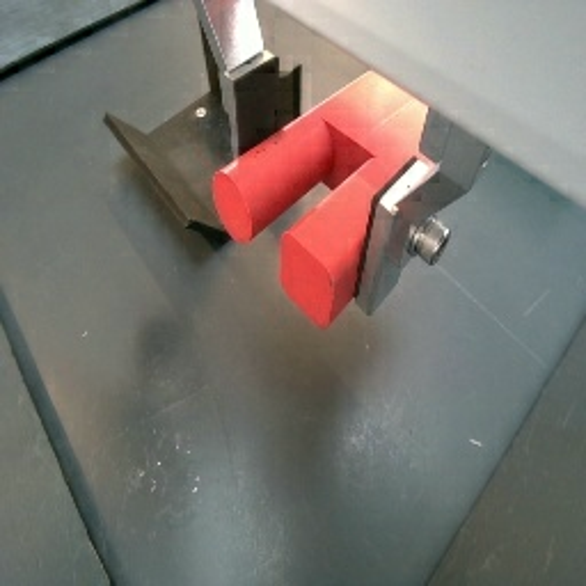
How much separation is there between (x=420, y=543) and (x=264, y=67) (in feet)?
0.626

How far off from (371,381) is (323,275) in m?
0.120

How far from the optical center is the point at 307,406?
0.220 m

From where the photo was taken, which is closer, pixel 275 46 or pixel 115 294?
pixel 115 294

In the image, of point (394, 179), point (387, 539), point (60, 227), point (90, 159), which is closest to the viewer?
point (394, 179)

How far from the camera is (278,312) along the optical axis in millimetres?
248

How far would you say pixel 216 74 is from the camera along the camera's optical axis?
1.053 ft

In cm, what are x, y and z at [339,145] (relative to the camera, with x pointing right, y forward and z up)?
(2.5, 16.6, 5.2)

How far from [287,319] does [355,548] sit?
11.1 centimetres

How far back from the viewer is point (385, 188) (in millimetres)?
113

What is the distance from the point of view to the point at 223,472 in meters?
0.204

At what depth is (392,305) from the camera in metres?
0.249

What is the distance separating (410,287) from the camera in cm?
25.5

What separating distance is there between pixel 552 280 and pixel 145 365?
0.288 meters

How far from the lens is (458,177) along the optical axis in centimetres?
10.1

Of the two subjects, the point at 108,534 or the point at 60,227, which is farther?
the point at 60,227

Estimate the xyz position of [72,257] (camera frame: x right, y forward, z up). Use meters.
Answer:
(-0.163, 0.271, 0.022)

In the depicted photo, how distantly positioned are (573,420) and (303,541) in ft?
0.499

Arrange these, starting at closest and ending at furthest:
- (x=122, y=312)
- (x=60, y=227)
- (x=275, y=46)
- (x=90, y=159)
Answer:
(x=122, y=312) < (x=60, y=227) < (x=90, y=159) < (x=275, y=46)

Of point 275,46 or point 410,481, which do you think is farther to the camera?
point 275,46

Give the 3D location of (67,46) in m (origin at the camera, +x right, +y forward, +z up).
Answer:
(-0.243, 0.394, 0.207)

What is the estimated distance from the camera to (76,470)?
0.675 ft

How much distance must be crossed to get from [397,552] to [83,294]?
239 mm
